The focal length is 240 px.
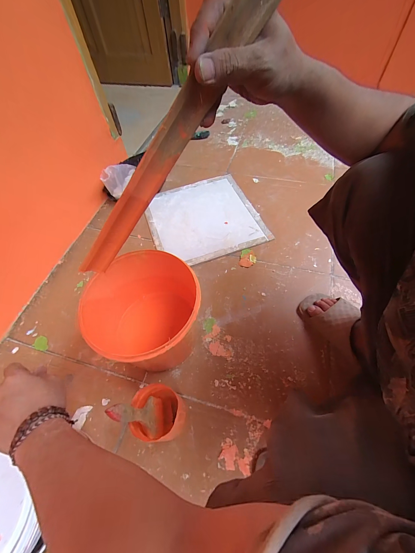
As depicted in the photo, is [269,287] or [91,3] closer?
[269,287]

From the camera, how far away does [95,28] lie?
1.22m

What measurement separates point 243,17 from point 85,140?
86.6cm

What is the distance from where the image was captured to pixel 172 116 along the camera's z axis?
223 millimetres

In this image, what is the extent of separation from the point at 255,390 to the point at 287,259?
0.38 meters

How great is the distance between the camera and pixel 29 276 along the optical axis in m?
1.08

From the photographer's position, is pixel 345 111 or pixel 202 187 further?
pixel 202 187

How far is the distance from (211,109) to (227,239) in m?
0.53

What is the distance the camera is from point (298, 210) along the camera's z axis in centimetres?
82.9

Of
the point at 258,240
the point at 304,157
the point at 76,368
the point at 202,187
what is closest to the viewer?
the point at 76,368

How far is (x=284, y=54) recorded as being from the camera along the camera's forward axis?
0.21 m

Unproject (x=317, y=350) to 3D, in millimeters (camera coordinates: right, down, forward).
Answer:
(258, 175, 566)

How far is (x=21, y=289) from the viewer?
1.07m

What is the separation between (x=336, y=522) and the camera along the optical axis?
106 millimetres

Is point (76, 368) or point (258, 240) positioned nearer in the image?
point (76, 368)

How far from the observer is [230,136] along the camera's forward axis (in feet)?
3.71

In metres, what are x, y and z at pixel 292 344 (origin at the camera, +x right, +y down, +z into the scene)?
(0.203, 0.163, 0.577)

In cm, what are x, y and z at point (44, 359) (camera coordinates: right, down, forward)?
(-39.9, 20.2, 58.8)

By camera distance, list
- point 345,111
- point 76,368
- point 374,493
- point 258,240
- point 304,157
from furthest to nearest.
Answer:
point 304,157 → point 258,240 → point 76,368 → point 345,111 → point 374,493

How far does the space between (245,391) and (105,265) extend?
1.291 feet

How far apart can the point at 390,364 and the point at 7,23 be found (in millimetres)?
1139

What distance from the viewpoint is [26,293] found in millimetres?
1090

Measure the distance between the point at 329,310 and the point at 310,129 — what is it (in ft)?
1.33
